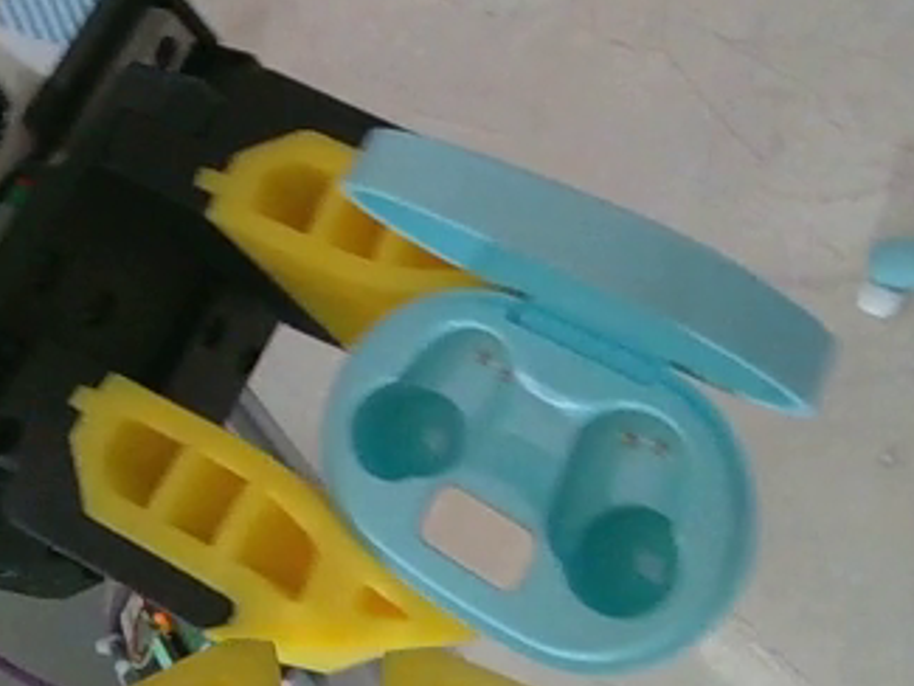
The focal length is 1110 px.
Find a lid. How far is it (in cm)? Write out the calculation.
Position in the image: (606, 271)
Edges: (358, 161), (821, 378)
Size in pixels = sqrt((821 - 358)^2 + (378 - 161)^2) = 511 px
True size: about 5.5 cm
Depth = focal length * true size / size in pixels = 1110 * 5.5 / 511 = 11.9 cm
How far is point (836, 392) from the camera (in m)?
0.335
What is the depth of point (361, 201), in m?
0.132
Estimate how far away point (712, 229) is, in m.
0.377
